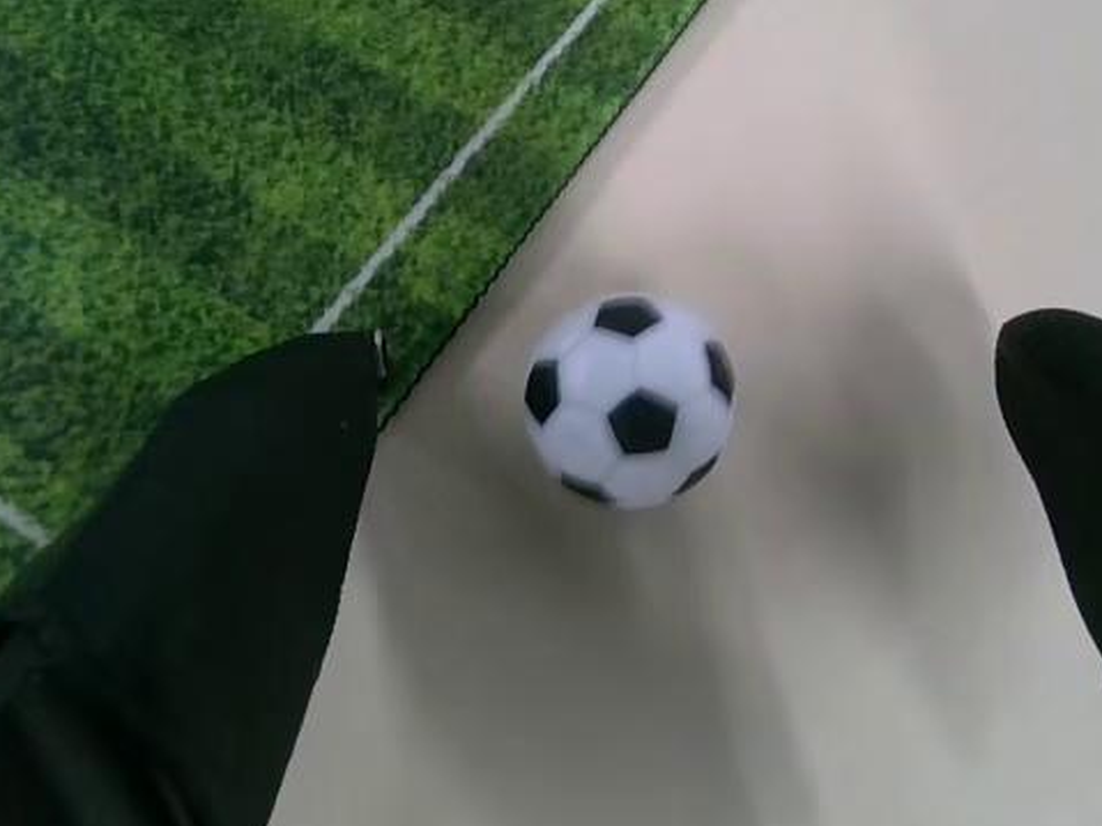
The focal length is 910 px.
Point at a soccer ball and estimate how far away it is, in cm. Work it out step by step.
Location: (626, 401)
Opposite edges: (629, 297), (629, 509)
Apparent size = 509 - 297 = 212 px
Physical size: about 2.2 cm
Depth = focal length * physical size / apparent size = 910 * 2.2 / 212 = 9.4 cm
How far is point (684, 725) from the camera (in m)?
0.101
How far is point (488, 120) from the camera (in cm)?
11.9
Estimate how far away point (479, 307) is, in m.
0.113
